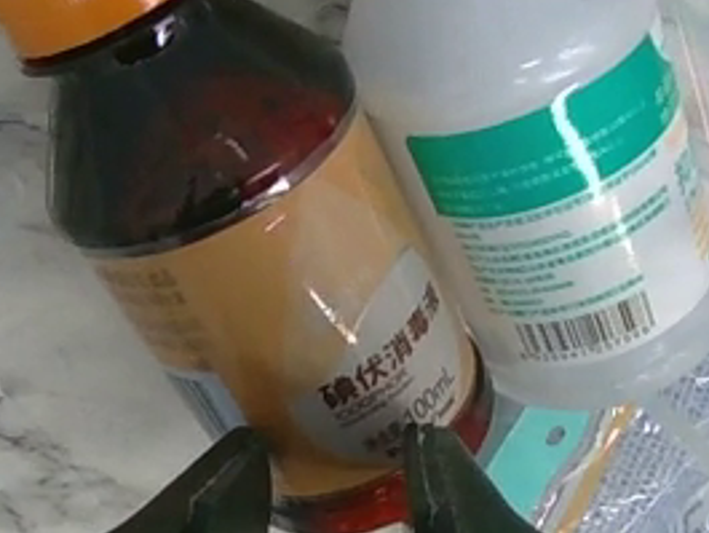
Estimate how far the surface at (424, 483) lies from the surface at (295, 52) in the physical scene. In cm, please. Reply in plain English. Approximately 5.6 centimeters.
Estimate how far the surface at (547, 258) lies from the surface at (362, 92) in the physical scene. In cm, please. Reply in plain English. Approximately 3.5 centimeters.
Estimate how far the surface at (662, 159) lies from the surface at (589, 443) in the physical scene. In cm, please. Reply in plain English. Approximately 8.8 centimeters.
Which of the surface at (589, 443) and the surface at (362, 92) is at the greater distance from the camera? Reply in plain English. It would be the surface at (589, 443).
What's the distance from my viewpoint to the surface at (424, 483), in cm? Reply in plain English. Looks like 11.7 centimeters.
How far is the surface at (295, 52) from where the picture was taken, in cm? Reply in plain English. Roughly 13.3 centimeters from the viewpoint.
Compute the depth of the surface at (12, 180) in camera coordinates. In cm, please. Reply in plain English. Approximately 16.3 centimeters.
